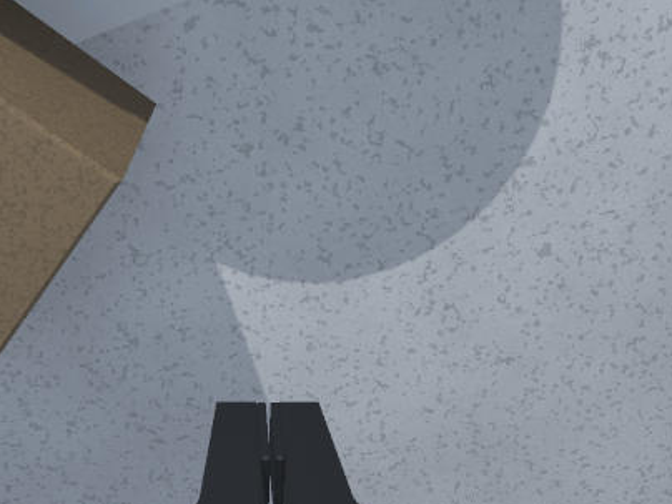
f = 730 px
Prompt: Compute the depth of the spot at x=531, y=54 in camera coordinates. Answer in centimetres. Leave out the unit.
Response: 17.5

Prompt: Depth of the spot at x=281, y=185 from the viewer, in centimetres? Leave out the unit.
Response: 17.9

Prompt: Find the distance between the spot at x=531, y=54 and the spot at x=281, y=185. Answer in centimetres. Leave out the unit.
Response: 6.4

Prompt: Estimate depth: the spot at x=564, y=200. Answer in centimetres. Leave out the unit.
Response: 19.1

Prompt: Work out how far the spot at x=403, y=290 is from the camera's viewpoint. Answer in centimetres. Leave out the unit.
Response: 19.5

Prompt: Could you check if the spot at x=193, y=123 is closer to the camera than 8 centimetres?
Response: no

